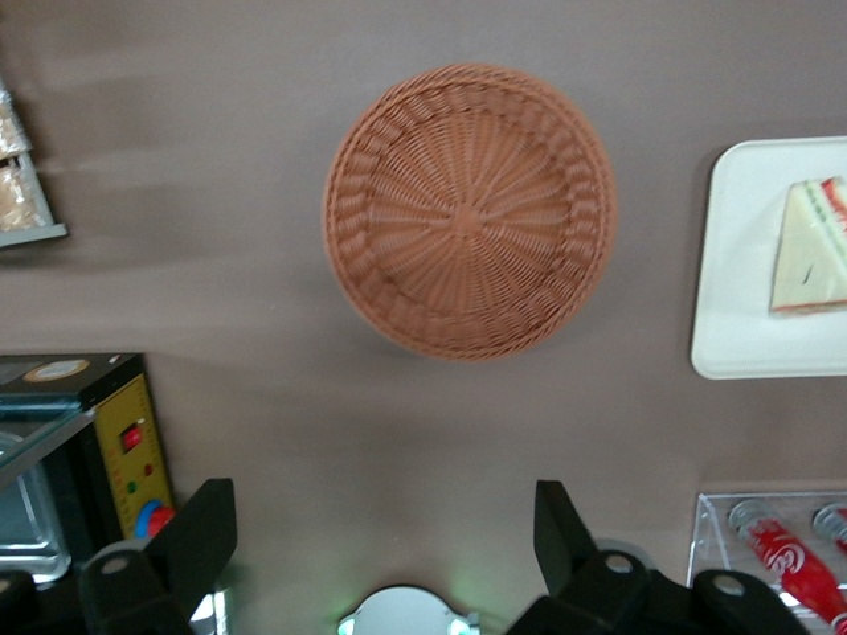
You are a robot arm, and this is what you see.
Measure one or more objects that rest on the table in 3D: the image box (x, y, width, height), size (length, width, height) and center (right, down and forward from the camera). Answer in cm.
round wicker basket: [324, 64, 293, 296]; [28.4, 27.9, 6.0]; [4.5, -10.1, 54.0] cm

